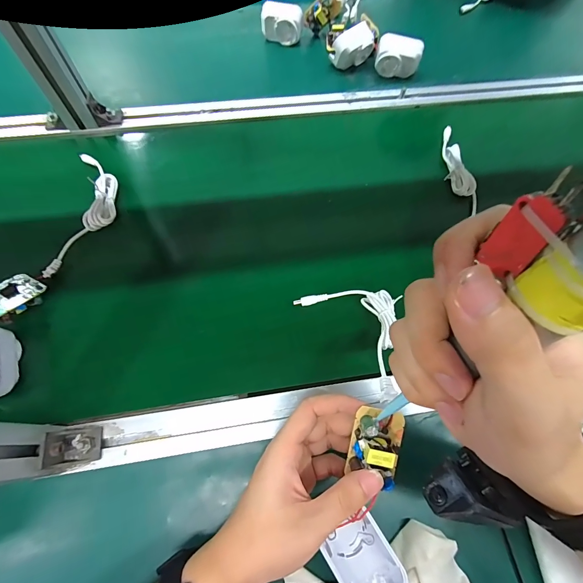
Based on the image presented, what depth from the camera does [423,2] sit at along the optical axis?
2.385ft

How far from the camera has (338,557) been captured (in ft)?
0.81

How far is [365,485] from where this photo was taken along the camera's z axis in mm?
209

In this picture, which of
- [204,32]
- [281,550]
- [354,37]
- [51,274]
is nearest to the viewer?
[281,550]

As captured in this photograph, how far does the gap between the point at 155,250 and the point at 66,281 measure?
0.10 m

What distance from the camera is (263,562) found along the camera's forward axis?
0.19 m

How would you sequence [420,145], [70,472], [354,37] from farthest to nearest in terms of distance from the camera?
[420,145] → [354,37] → [70,472]

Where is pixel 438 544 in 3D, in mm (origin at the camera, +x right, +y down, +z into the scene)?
(114, 197, 234)

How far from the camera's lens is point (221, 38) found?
2.065 ft

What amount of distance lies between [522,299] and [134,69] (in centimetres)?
76.2

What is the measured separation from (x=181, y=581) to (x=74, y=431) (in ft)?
0.53

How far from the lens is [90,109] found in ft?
1.48

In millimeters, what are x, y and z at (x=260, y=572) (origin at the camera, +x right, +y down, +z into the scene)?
(-20, 178, 191)

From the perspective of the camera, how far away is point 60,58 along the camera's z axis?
39.9cm

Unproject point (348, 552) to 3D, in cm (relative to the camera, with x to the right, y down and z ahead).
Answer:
(4.7, 21.5, 24.7)

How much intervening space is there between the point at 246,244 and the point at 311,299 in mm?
141

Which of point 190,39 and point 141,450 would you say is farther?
point 190,39

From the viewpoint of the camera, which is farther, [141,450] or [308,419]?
[141,450]

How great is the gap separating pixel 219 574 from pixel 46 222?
473mm

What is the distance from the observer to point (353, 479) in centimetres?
21.2

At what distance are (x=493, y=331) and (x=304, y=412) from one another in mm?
166

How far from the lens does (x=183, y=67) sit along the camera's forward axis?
64.2 centimetres

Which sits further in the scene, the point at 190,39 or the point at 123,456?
the point at 190,39
